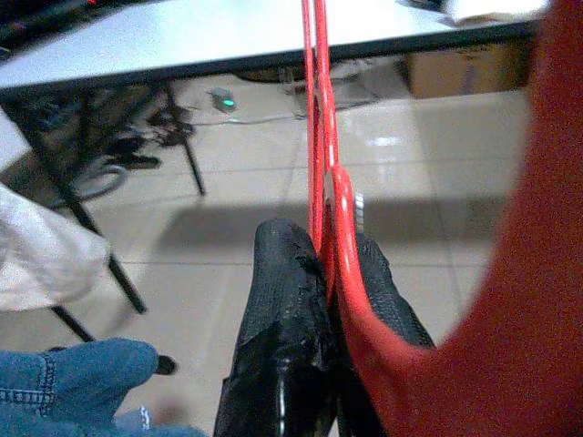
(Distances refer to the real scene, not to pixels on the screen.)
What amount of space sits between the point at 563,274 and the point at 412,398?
0.031 metres

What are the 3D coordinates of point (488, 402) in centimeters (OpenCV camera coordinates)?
(3.1, 3.0, 5.9)

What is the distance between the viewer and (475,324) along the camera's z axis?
0.198ft

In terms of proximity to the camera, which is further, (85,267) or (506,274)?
(85,267)

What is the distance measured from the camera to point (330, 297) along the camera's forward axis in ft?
0.235

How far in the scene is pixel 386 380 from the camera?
0.065 metres

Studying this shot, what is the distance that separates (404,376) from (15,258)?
730 millimetres

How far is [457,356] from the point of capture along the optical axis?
0.060m

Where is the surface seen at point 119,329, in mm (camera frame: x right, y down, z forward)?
(-474, 315, 1020)

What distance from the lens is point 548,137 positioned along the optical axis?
0.057 meters

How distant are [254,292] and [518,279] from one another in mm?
44

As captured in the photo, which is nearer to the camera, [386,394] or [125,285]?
[386,394]

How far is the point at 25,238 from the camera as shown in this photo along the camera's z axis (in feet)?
1.923

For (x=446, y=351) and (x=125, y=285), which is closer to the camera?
(x=446, y=351)

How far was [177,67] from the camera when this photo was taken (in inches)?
20.51

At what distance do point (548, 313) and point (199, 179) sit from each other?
4.526ft

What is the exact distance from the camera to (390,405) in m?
0.064

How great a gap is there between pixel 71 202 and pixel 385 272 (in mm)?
877

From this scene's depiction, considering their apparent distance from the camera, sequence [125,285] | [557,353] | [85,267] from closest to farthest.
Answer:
[557,353] → [85,267] → [125,285]

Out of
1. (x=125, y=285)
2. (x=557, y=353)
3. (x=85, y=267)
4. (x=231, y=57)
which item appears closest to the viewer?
(x=557, y=353)

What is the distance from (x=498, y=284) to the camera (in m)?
0.060

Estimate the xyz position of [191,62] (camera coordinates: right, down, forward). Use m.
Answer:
(-0.139, -0.212, 0.514)
